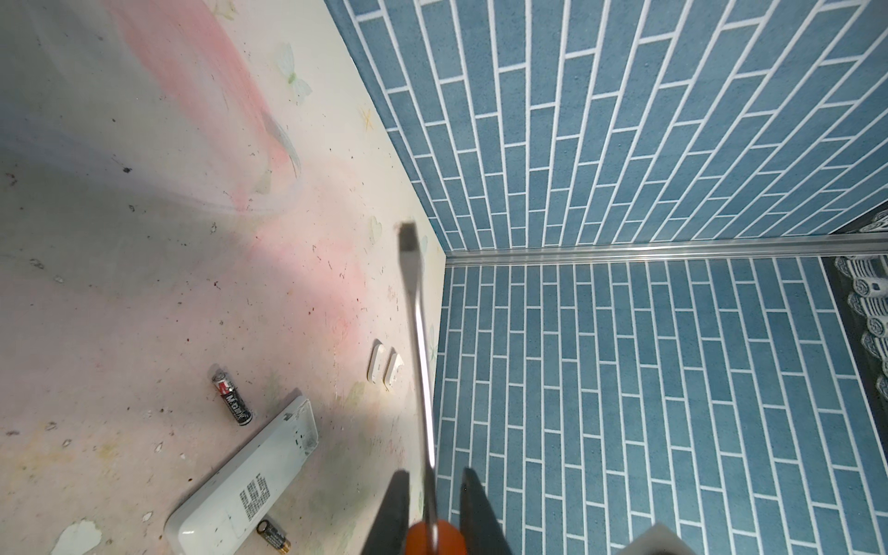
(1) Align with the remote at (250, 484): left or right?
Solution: left
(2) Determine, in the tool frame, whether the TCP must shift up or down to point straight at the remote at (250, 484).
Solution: down
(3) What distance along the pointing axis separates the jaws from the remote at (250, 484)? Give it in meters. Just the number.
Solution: 0.09
